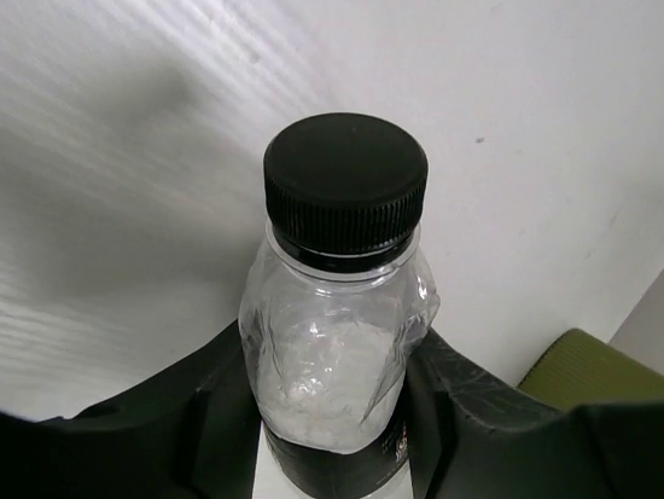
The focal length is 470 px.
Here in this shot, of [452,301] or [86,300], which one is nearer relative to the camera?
[86,300]

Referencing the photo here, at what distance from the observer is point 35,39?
103mm

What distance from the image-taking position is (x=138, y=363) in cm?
15.7

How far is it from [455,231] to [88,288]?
16.7 centimetres

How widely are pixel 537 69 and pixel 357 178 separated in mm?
173

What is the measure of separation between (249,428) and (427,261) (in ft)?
0.459

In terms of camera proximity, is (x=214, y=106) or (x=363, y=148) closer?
(x=363, y=148)

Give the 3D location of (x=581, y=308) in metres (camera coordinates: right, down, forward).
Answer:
(0.235, 0.056, 0.431)

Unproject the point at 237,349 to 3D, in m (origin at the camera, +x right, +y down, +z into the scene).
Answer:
(-0.022, 0.023, 0.110)

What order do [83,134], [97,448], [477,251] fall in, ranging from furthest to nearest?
[477,251], [83,134], [97,448]

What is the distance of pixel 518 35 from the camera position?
197 mm

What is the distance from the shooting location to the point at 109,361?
0.150 m

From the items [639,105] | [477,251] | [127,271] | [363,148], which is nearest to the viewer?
[363,148]

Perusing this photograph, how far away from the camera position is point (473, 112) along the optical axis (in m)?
0.202

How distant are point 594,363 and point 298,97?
366 millimetres

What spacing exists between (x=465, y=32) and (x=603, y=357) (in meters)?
0.331

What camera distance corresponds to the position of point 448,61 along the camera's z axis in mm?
179

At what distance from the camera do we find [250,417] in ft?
0.390

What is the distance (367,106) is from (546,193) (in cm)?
16.3

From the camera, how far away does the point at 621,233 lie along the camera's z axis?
40.1 cm

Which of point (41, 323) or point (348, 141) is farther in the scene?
point (41, 323)

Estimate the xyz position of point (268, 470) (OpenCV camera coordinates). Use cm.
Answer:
(-3.2, 11.0, 23.2)

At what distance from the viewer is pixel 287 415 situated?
4.19 inches
